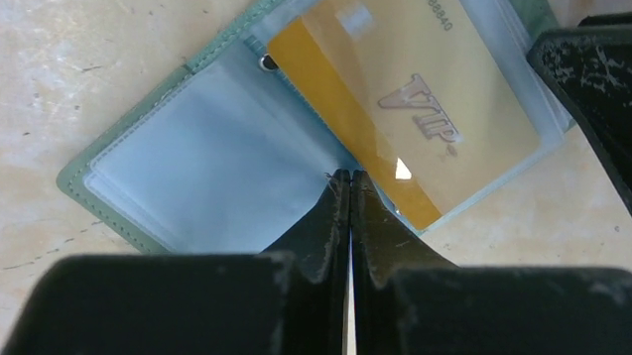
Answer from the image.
If the card holder at column 202, row 173 slid sideways at a constant speed, which way, left or right, would get it out of the photo sooner?
left

Does the right half of the photo contain more or less of the card holder at column 202, row 173 than the left half?
less

